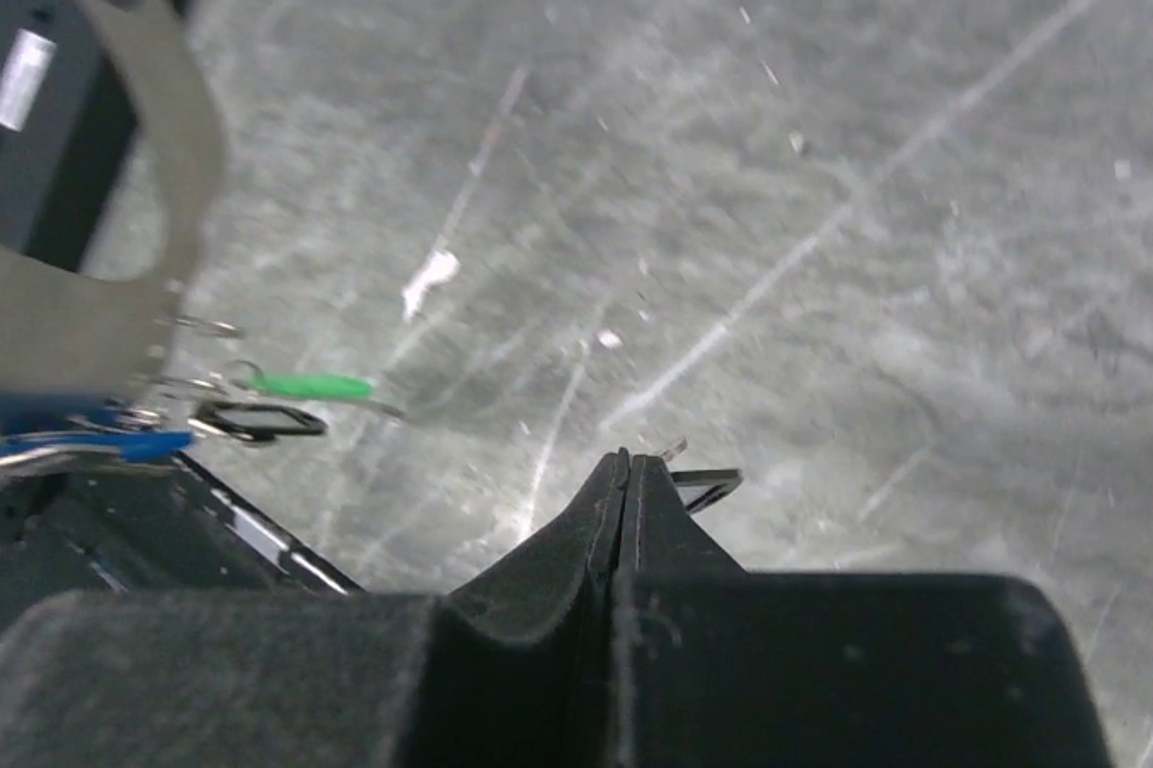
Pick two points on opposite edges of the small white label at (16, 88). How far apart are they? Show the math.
Real size ≈ 4.7 cm
Edges: (1, 125), (39, 36)
Size in pixels = √((39 − 1)² + (125 − 36)²) = 97 px
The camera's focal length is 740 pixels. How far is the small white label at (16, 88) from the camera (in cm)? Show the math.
Distance from the camera = focal length × real size / size in pixels = 740 × 4.7 / 97 = 35.9 cm
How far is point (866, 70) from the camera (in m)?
0.25
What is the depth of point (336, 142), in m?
0.32
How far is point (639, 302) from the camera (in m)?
0.27
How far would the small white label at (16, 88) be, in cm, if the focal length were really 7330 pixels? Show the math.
Distance from the camera = focal length × real size / size in pixels = 7330 × 4.7 / 97 = 355.2 cm
